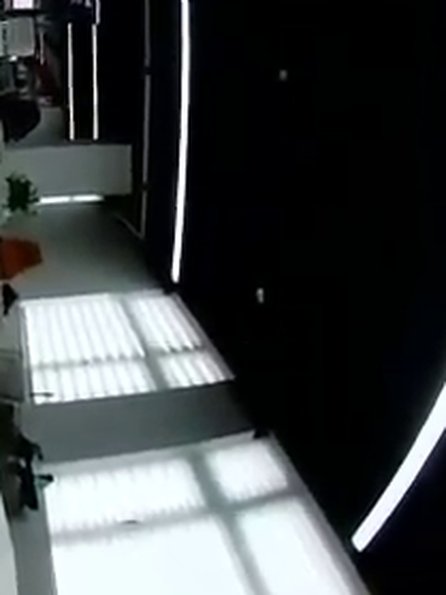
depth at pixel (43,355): 3.78 metres
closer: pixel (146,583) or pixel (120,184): Pixel (146,583)
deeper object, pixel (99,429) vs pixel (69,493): Pixel (99,429)
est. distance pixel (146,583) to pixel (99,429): 1.25 metres
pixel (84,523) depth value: 2.44 metres
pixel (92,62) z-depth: 4.43 metres
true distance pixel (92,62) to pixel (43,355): 3.25 metres
